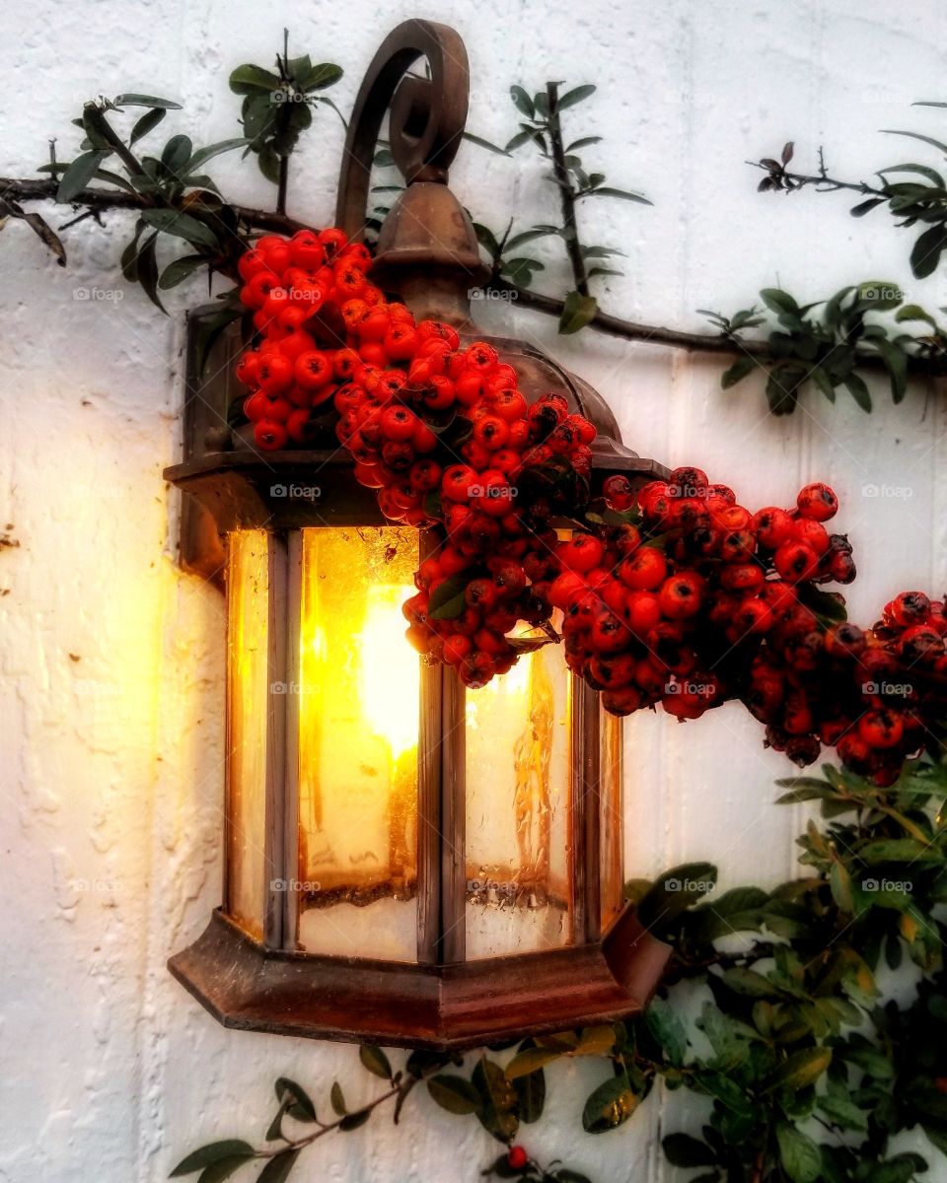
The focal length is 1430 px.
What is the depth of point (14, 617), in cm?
46.5
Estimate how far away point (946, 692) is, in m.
0.325
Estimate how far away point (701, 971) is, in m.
0.534
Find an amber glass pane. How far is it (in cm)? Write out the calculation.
Pixel: (359, 743)
Edge pixels: (355, 530), (362, 956)
Size in the image = √((362 - 355)² + (956 - 530)²) = 426 px
Actual size ≈ 12.2 cm
Distance = focal length × actual size / size in the image = 1430 × 12.2 / 426 = 41.0 cm
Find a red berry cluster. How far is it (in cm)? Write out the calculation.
Pixel: (418, 439)
Edge pixels: (265, 237), (549, 613)
Size in the image = √((549 - 265)² + (613 - 237)²) = 471 px
Actual size ≈ 12.0 cm
Distance = focal length × actual size / size in the image = 1430 × 12.0 / 471 = 36.4 cm
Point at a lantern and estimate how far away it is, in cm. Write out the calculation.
Pixel: (373, 737)
Edge pixels: (380, 48), (422, 1042)
Size in the image = √((422 - 380)² + (1042 - 48)²) = 995 px
Actual size ≈ 28.6 cm
Distance = focal length × actual size / size in the image = 1430 × 28.6 / 995 = 41.1 cm
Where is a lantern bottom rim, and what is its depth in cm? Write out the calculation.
Pixel: (420, 990)
Edge pixels: (189, 990), (655, 987)
Size in the image = √((655 - 189)² + (990 - 987)²) = 466 px
Actual size ≈ 13.1 cm
Distance = focal length × actual size / size in the image = 1430 × 13.1 / 466 = 40.2 cm
